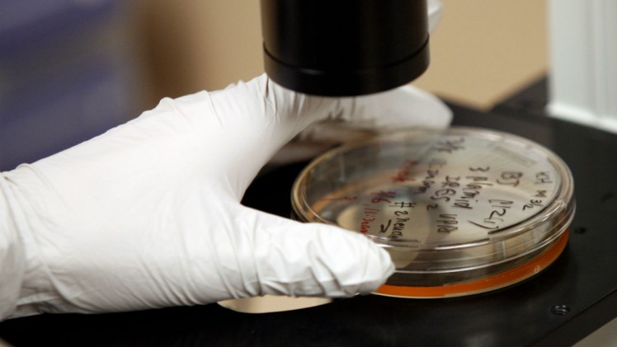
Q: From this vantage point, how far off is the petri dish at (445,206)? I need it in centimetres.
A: around 43.9 centimetres
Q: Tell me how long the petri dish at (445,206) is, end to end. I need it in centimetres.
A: around 9.8 centimetres
